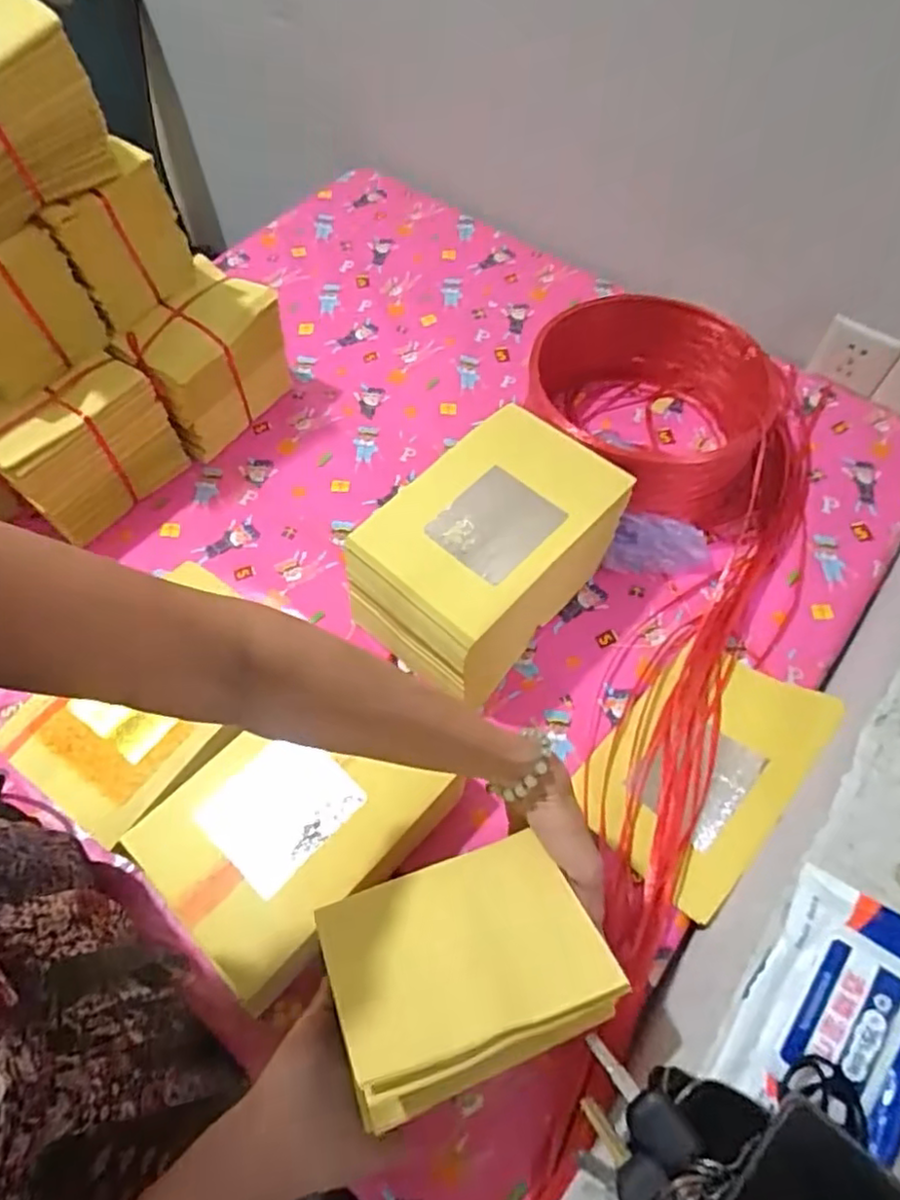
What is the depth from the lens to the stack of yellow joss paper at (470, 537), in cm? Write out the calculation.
Edges: (570, 437), (389, 651)
True span across the line of sight ≈ 27.4 cm
Span in pixels = √((570 - 389)² + (651 - 437)²) = 280 px
Focal length ≈ 660 px
Depth = focal length × true span / span in pixels = 660 × 27.4 / 280 = 64.6 cm
